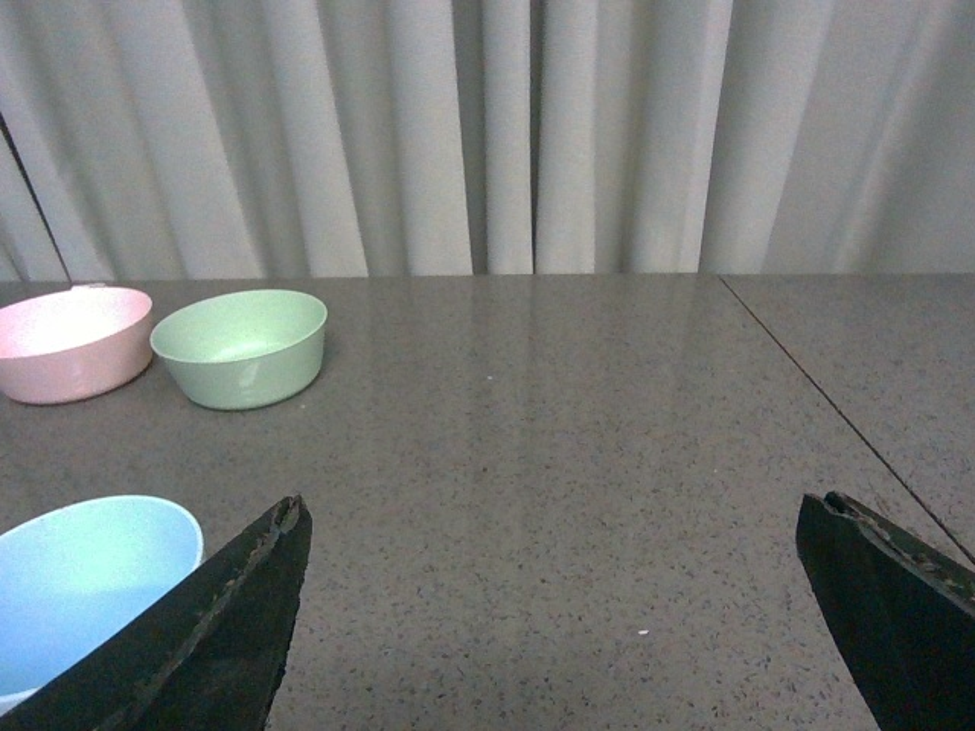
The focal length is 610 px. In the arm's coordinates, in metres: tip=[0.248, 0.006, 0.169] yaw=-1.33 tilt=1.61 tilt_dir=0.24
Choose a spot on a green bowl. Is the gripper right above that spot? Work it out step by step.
Green bowl: at (259, 364)
Going straight down, the gripper lands: below the picture
Error right in the picture ≈ -0.156 m
Error up in the picture ≈ 0.261 m
Picture right, in the arm's axes = (cos(yaw), sin(yaw)) = (cos(-1.33), sin(-1.33)) = (0.238, -0.971)
Picture up, in the arm's axes = (-sin(yaw), cos(yaw)) = (0.971, 0.238)
Move = error right × picture right + error up × picture up = -0.156 × (0.238, -0.971) + 0.261 × (0.971, 0.238) = (0.216, 0.214) m
New position = tip + move = (0.248, 0.006) + (0.216, 0.214) = (0.464, 0.220) m
Length of the move = √(0.216² + 0.214²) = 0.304 m
Lined up (within 0.02 m)? 0.304 ≥ 0.02, so no
